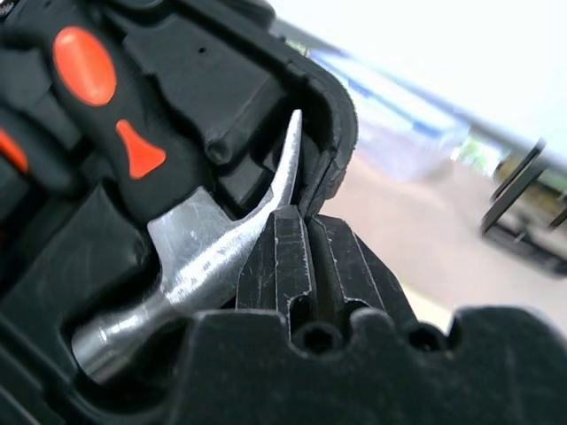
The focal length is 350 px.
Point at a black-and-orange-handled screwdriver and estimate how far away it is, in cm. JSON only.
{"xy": [27, 145], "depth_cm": 13.6}
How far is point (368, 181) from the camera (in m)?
0.352
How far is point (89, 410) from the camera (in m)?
0.117
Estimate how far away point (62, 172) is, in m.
0.135
